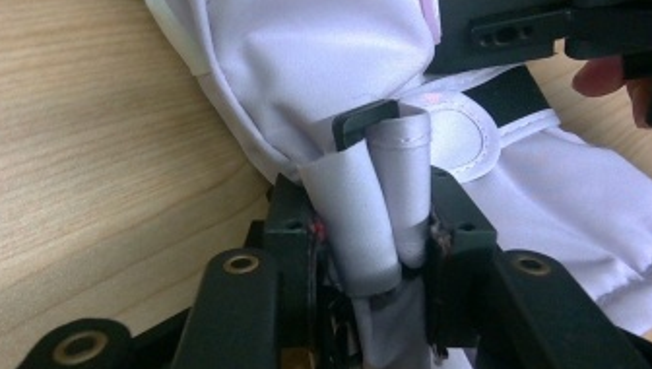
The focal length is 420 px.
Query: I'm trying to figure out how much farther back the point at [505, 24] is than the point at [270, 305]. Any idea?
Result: about 3.7 cm
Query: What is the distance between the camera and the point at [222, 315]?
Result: about 6.0 cm
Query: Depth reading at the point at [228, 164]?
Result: about 12.8 cm
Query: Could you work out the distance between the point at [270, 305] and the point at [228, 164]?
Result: about 7.3 cm
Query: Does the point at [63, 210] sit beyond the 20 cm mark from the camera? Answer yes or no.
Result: no
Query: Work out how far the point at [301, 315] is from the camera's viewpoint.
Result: about 8.0 cm
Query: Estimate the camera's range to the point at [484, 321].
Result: about 7.5 cm
